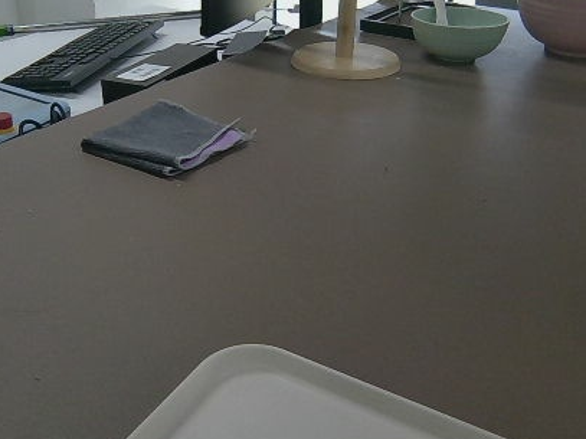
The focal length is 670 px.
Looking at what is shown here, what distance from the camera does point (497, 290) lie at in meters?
0.467

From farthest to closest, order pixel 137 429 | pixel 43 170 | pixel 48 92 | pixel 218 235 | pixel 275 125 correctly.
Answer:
pixel 48 92 > pixel 275 125 > pixel 43 170 > pixel 218 235 > pixel 137 429

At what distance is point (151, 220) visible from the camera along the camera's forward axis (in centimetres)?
53.3

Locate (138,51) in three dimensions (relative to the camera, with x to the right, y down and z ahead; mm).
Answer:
(-312, -341, 1322)

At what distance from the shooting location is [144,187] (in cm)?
58.2

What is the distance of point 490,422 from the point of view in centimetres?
36.2

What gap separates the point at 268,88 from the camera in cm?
82.6

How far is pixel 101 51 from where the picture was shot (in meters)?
1.224

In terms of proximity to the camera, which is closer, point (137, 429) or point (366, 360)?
point (137, 429)

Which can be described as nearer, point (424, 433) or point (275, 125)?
point (424, 433)

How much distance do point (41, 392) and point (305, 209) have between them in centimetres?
26.4

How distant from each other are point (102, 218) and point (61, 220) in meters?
0.033

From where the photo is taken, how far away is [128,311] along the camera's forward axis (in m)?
0.430

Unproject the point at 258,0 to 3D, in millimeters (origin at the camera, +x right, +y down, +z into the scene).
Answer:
(-57, -362, 1088)

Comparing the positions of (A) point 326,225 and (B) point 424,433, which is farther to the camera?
(A) point 326,225

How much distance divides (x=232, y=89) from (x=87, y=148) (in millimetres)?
235

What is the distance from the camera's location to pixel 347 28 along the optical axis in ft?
2.932

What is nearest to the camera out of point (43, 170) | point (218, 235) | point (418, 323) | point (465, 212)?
point (418, 323)

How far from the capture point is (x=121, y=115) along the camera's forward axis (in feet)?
2.396

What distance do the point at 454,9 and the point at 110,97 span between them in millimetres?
529

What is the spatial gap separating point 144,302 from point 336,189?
0.220 meters

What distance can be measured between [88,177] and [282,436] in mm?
342

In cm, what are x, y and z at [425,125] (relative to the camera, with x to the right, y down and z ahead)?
(14.2, -10.1, 72.7)
